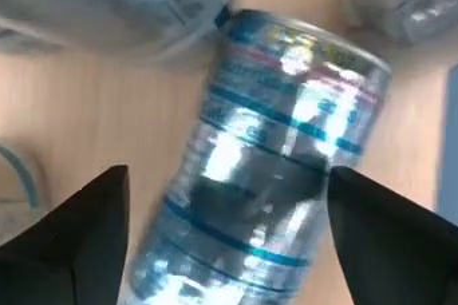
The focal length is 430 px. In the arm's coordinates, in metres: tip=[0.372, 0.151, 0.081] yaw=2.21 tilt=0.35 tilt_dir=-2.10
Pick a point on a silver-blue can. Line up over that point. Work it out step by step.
Silver-blue can: at (276, 170)
Where the gripper would land: (236, 183)
Gap right in the picture ≈ 0.009 m
Gap up in the picture ≈ 0.004 m
Picture right, in the arm's axes = (cos(yaw), sin(yaw)) = (cos(2.21), sin(2.21)) = (-0.597, 0.803)
Picture up, in the arm's axes = (-sin(yaw), cos(yaw)) = (-0.803, -0.597)
Move = gap right * picture right + gap up * picture up = 0.009 * (-0.597, 0.803) + 0.004 * (-0.803, -0.597) = (-0.009, 0.005) m
Target = tip + move = (0.372, 0.151) + (-0.009, 0.005) = (0.363, 0.156) m
Distance to move = sqrt((-0.009)^2 + 0.005^2) = 0.010 m
Lined up before moving (within 0.02 m)? 0.010 < 0.02, so yes
